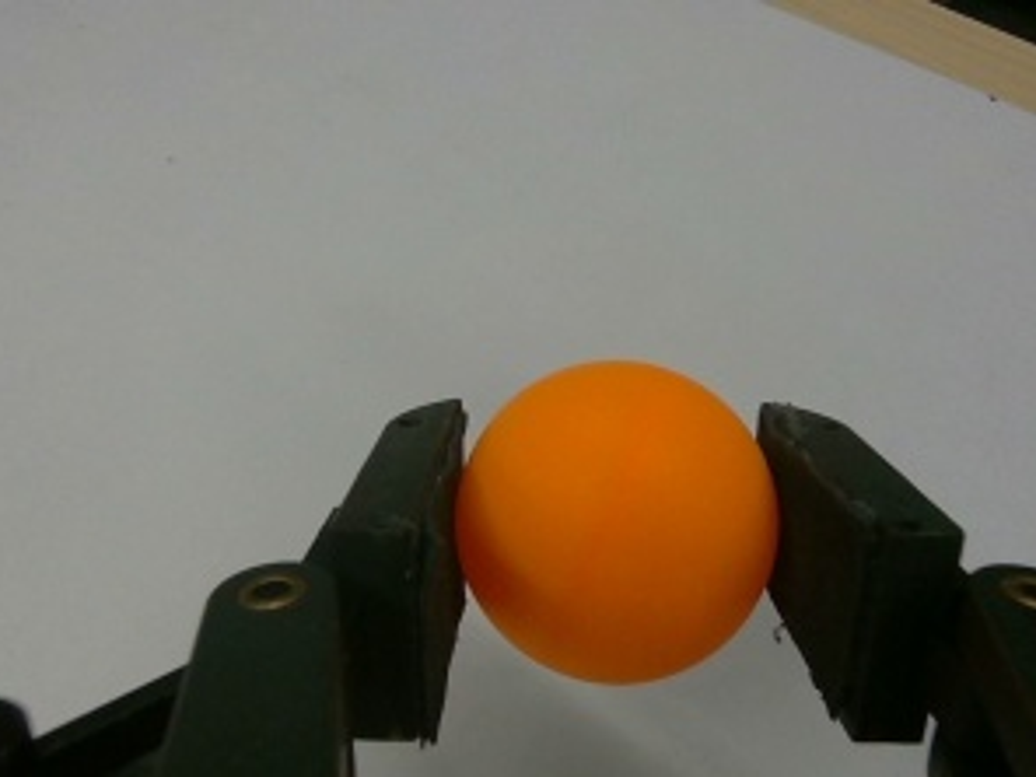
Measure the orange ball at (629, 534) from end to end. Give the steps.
Real span ≈ 3.7 cm
Edge pixels: (504, 409), (729, 634)
Apparent span = sqrt((729 - 504)^2 + (634 - 409)^2) = 318 px
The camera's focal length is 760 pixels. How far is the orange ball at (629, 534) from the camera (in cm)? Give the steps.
Depth = focal length * real span / apparent span = 760 * 3.7 / 318 = 8.8 cm
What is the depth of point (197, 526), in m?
0.164
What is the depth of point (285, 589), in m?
0.071
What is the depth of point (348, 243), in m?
0.210
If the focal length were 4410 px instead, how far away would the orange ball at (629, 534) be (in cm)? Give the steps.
Depth = focal length * real span / apparent span = 4410 * 3.7 / 318 = 51.3 cm
